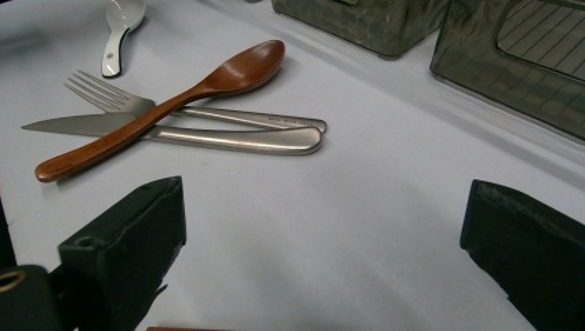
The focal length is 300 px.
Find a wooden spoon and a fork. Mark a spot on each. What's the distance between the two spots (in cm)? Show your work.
Wooden spoon: at (209, 86), depth ≈ 21.1 cm
Fork: at (228, 116), depth ≈ 20.1 cm
Offset across the image ≈ 2.8 cm
Depth offset = 21.1 - 20.1 = 1.0 cm
Distance = √(offset across the image² + depth offset²) = √(2.8² + 1.0²) = 3.0 cm
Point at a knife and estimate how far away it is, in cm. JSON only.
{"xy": [171, 134], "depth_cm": 19.6}
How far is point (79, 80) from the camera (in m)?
0.258
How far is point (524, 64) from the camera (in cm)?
15.9
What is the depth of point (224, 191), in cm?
16.9
